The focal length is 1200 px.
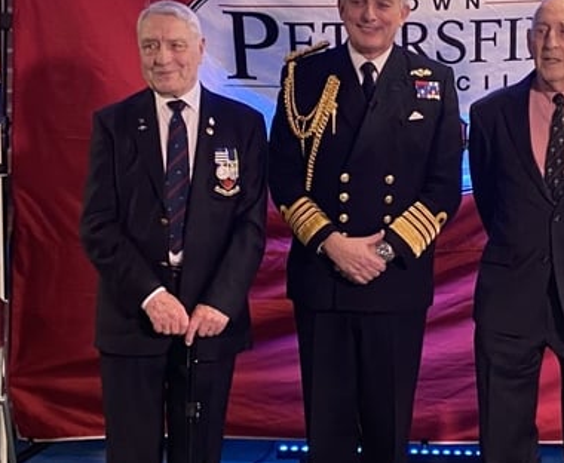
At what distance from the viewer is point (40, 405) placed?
4241 mm

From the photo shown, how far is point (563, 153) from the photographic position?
10.3ft

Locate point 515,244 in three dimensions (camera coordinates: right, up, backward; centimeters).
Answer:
(61, -3, -317)

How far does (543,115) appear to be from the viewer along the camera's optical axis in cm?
317

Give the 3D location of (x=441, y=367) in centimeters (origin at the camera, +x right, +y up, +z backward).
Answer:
(55, -47, -417)

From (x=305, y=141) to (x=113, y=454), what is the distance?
967 millimetres

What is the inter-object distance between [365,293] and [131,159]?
2.27 feet

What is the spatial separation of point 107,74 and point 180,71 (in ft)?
3.49

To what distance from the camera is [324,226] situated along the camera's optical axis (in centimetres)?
307

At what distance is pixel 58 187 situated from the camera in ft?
13.6

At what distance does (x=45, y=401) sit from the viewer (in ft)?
13.9

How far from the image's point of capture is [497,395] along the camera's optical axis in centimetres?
322

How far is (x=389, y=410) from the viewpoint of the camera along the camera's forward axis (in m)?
3.16

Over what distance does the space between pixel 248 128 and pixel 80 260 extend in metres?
1.25

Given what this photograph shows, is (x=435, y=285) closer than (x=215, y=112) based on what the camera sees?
No

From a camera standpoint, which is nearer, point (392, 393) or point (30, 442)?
point (392, 393)

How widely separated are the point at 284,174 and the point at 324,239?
0.23 m

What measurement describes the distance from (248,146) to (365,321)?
0.55m

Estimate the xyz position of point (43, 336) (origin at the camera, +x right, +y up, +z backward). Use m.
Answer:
(-0.84, -0.37, -4.22)

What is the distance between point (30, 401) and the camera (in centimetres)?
424

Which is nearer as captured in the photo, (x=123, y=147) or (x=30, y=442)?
(x=123, y=147)
